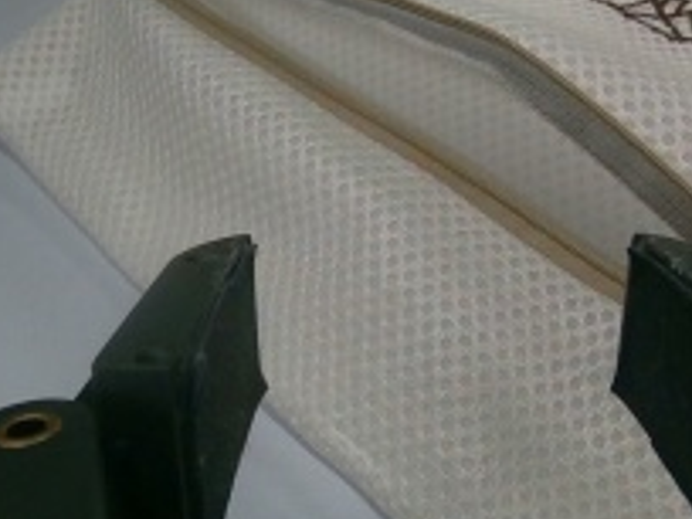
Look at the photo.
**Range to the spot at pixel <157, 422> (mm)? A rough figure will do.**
72 millimeters

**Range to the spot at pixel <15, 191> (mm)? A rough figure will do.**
218 millimeters

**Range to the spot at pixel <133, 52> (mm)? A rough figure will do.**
203 millimeters

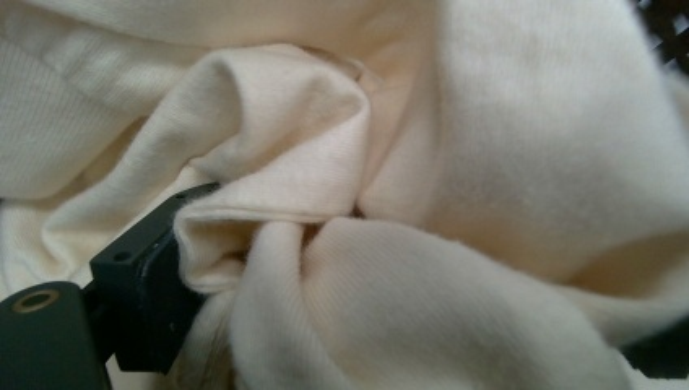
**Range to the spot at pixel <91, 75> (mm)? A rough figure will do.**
93 millimeters

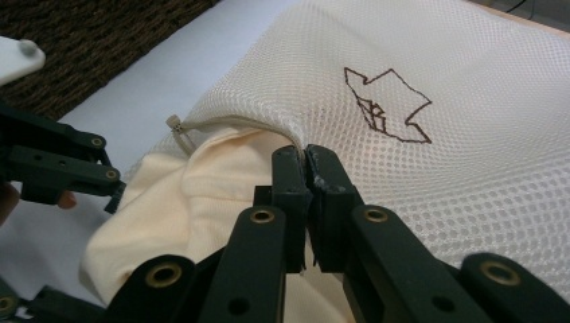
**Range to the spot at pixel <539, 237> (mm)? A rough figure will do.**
145 millimeters

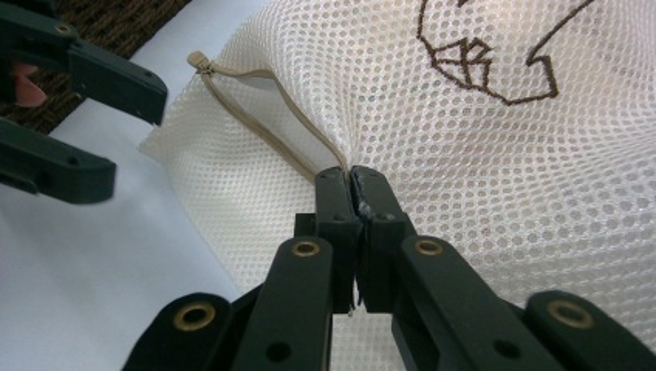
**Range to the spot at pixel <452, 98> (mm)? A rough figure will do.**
147 millimeters

